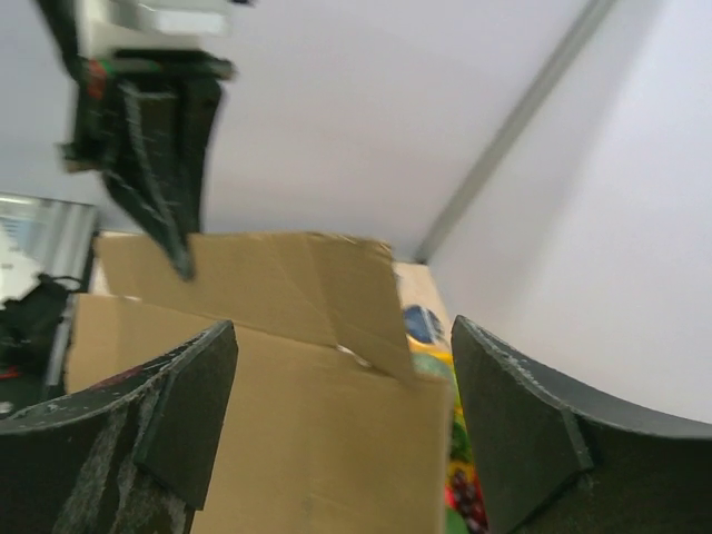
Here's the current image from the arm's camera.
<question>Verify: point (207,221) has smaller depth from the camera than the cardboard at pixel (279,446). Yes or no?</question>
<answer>no</answer>
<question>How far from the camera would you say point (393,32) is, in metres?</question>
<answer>0.674</answer>
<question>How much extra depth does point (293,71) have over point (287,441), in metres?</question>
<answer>0.469</answer>
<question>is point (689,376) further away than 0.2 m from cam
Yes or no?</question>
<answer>yes</answer>
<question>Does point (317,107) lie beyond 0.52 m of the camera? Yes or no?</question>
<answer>yes</answer>
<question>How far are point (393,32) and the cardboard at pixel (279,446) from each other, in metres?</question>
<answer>0.652</answer>
